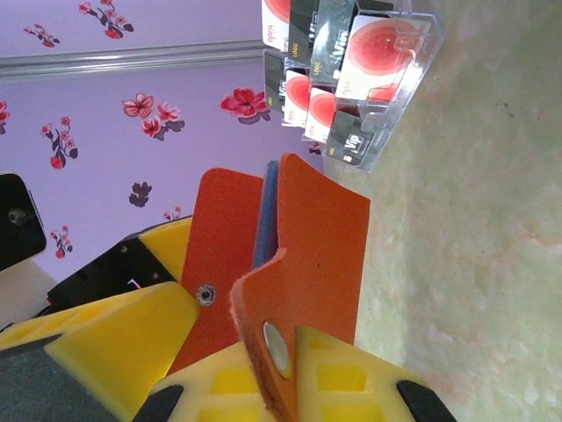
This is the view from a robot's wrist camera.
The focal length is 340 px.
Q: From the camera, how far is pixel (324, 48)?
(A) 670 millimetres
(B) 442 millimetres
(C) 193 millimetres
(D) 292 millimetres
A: D
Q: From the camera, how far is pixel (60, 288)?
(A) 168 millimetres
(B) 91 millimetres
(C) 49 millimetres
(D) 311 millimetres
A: A
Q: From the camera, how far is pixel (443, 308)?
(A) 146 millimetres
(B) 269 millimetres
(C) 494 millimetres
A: B
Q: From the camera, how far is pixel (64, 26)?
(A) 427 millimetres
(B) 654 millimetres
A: B
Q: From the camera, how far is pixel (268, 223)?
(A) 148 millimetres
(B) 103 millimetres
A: B
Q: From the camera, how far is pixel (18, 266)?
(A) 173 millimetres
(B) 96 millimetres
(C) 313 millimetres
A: A
